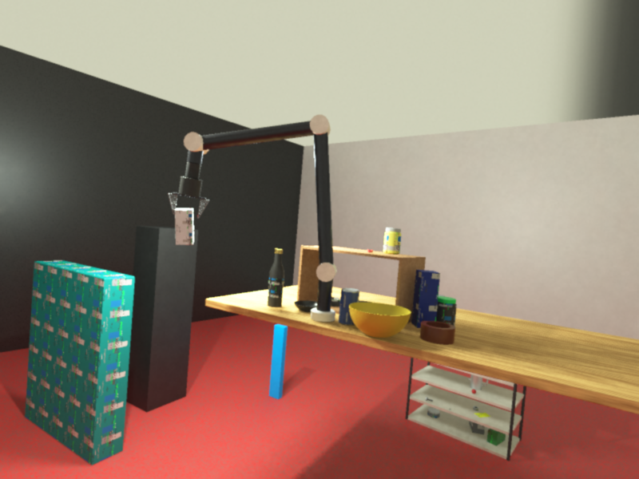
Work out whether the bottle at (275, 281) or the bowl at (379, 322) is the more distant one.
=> The bottle.
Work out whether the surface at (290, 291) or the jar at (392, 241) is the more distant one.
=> The surface at (290, 291).
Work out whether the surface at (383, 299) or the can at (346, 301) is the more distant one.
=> The surface at (383, 299).
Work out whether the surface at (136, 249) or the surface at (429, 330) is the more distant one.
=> The surface at (136, 249).
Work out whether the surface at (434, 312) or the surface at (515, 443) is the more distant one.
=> The surface at (515, 443).
